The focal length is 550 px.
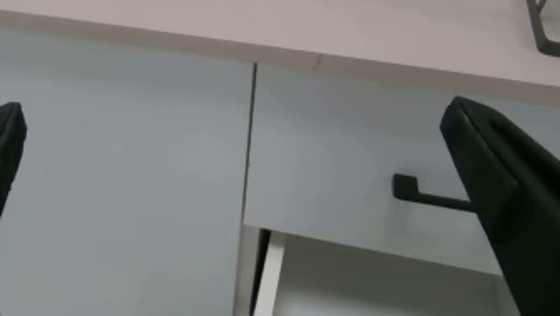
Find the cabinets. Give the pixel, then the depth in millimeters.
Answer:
(84, 194), 606 millimeters

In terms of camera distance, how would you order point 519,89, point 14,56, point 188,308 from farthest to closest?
1. point 188,308
2. point 14,56
3. point 519,89

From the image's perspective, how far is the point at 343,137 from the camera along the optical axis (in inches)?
19.78

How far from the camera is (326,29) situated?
0.46m

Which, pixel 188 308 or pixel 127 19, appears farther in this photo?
pixel 188 308

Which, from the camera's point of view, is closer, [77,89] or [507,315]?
[77,89]

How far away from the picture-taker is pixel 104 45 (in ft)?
1.52

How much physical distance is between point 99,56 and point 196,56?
92 millimetres

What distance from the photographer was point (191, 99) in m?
0.49

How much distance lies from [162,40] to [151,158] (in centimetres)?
15.4

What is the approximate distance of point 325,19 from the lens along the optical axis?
0.47 m

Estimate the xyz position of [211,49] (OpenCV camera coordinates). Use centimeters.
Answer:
(-5.7, -8.8, 43.8)

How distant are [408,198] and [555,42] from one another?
6.64 inches

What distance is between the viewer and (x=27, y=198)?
62.7 centimetres

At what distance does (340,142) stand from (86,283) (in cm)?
43.7

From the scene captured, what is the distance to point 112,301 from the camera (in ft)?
2.47

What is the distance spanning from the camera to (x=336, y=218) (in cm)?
57.4

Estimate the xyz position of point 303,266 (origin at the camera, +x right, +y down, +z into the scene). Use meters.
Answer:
(0.029, 0.152, 0.772)
